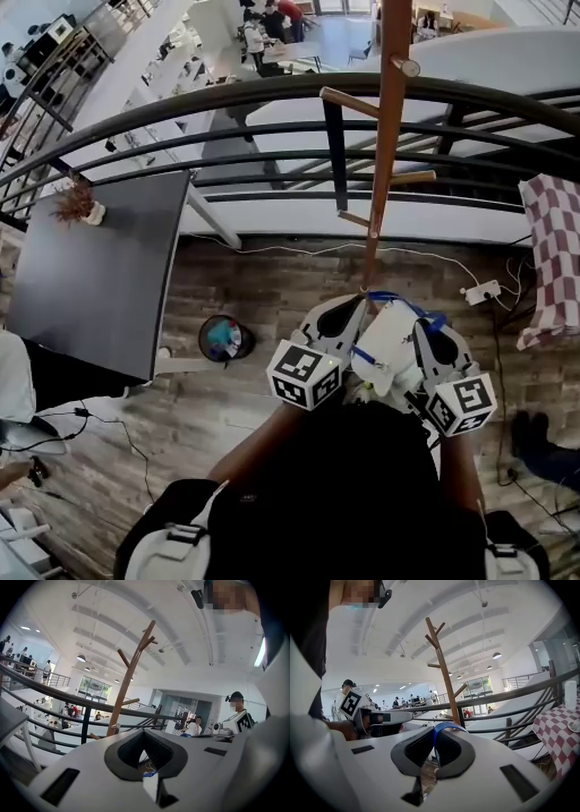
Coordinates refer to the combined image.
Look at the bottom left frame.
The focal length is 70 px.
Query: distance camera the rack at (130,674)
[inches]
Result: 11.6 inches.
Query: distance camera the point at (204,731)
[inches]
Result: 114.2 inches.
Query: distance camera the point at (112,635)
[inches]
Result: 101.8 inches.
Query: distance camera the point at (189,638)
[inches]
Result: 67.5 inches.
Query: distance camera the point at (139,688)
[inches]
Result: 213.8 inches.
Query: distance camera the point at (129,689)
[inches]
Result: 244.6 inches.
